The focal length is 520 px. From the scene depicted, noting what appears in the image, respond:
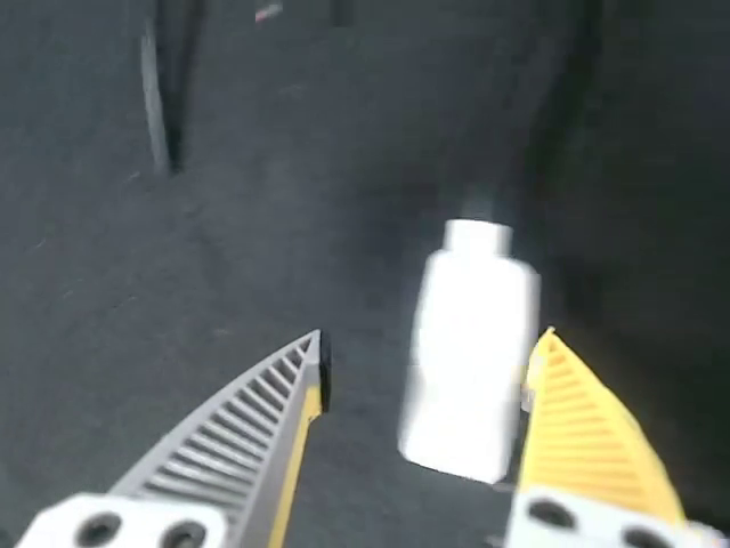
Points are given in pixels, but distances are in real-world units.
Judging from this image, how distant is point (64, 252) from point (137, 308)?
3.6 cm

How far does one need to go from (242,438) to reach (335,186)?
3.29 inches

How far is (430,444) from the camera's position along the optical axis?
10.5 centimetres

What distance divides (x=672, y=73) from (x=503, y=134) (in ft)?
0.135

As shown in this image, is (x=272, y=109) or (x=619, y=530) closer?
(x=619, y=530)

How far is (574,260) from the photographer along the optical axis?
0.134 metres

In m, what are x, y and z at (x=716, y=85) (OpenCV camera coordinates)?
(0.087, -0.044, 0.123)

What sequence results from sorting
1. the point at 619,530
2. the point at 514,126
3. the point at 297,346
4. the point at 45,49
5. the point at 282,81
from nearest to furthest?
the point at 619,530 < the point at 297,346 < the point at 514,126 < the point at 282,81 < the point at 45,49

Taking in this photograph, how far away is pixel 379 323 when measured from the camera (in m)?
0.150

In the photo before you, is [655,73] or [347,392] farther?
[347,392]

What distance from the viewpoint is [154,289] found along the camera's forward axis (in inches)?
6.84

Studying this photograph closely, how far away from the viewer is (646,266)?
0.424 feet

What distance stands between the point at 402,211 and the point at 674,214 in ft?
0.222

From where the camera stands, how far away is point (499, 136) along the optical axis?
0.456 feet

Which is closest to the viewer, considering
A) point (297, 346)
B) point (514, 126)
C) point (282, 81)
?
point (297, 346)

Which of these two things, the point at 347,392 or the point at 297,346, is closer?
the point at 297,346

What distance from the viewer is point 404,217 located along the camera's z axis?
0.483ft

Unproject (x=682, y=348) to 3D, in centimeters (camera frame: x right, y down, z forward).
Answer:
(8.0, 2.0, 12.7)

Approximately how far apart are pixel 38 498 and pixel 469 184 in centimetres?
19.1

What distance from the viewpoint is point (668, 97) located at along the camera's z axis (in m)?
0.127

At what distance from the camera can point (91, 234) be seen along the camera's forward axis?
0.181 m

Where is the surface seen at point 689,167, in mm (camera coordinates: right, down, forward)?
(81, -24, 126)

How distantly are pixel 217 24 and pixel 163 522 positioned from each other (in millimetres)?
147
